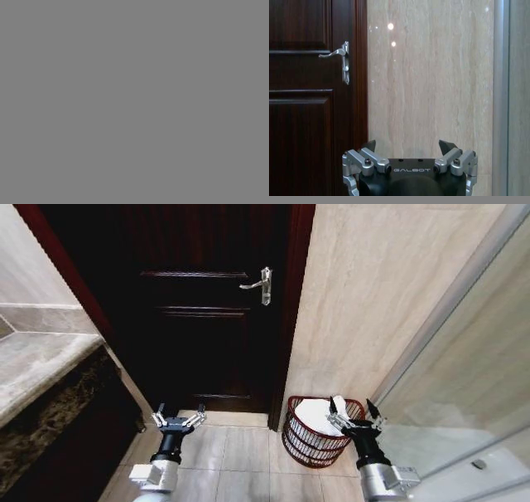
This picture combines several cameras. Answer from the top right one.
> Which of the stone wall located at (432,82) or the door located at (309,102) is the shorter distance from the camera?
The stone wall
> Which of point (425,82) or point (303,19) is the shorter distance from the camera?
Point (425,82)
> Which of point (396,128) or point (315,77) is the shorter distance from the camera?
Point (396,128)
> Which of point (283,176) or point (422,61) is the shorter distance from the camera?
Point (422,61)
